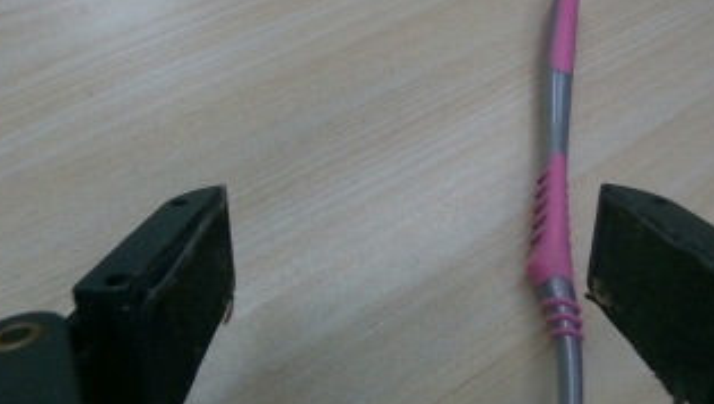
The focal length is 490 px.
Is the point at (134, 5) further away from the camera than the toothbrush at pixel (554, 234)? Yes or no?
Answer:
yes
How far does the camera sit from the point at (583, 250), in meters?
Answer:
0.139 m
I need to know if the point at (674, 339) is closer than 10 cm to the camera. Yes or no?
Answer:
yes
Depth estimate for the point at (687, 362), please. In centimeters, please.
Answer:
7.2 cm
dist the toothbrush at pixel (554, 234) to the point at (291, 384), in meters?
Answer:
0.081 m
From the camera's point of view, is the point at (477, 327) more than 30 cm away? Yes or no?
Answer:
no
